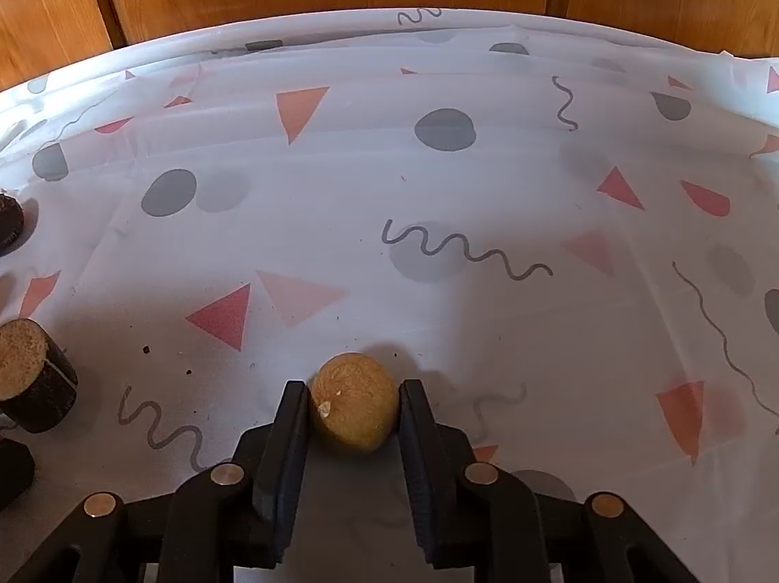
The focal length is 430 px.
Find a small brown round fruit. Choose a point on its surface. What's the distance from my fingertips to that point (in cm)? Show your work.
Where the fingertips would meet: pixel (355, 397), depth ≈ 12.9 cm
Small brown round fruit: pixel (355, 401), depth ≈ 10.5 cm
Forward = object depth − fingertip depth = 10.5 − 12.9 = -2.4 cm
Right of the fingertips ≈ 0.0 cm
Down from the fingertips ≈ -0.6 cm
Straight-line distance = √(forward² + right² + down²) = √((-2.4)² + 0.0² + (-0.6)²) = 2.5 cm
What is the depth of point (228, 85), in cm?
25.9
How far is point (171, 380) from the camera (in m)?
0.13
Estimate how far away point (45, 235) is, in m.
0.19
